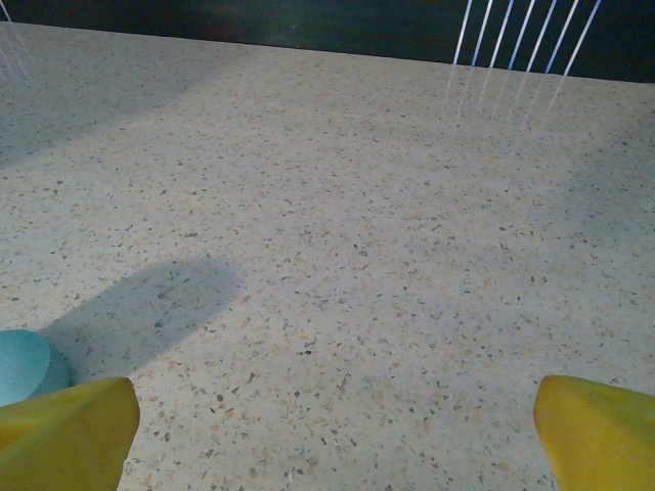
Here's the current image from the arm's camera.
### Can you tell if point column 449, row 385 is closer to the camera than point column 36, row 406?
No.

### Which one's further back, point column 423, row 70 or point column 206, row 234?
Point column 423, row 70.

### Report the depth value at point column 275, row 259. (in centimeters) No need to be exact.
About 22 centimetres.

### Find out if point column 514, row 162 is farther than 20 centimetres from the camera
Yes.

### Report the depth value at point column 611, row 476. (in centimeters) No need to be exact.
About 7 centimetres.

